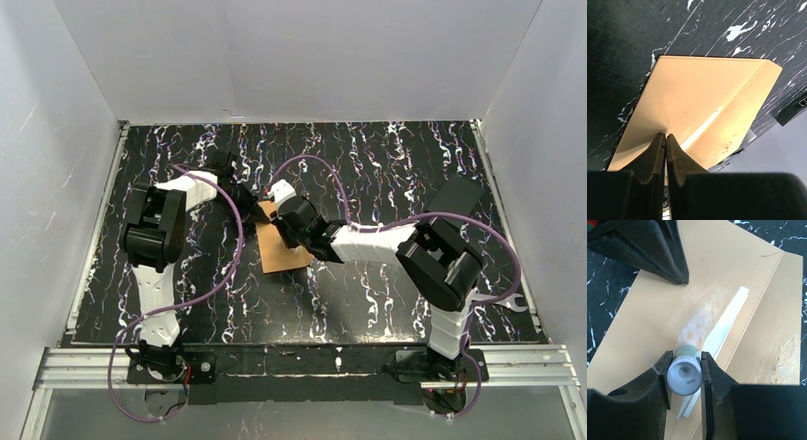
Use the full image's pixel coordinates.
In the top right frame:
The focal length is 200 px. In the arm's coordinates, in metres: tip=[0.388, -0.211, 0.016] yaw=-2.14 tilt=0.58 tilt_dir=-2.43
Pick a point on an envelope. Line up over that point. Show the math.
Envelope: pixel (697, 96)
Spot straight below the gripper: (663, 133)
Offset right in the image: about 0.026 m
Offset up in the image: about 0.031 m
Image right, in the arm's axes = (cos(yaw), sin(yaw)) = (cos(-2.14), sin(-2.14)) = (-0.539, -0.842)
Image up, in the arm's axes = (-sin(yaw), cos(yaw)) = (0.842, -0.539)
Move = offset right * image right + offset up * image up = 0.026 * (-0.539, -0.842) + 0.031 * (0.842, -0.539) = (0.012, -0.039) m
Target = tip + move = (0.388, -0.211) + (0.012, -0.039) = (0.400, -0.250) m
Distance to move = sqrt(0.012^2 + (-0.039)^2) = 0.041 m
Already lined up (within 0.02 m)? 0.041 >= 0.02, so no
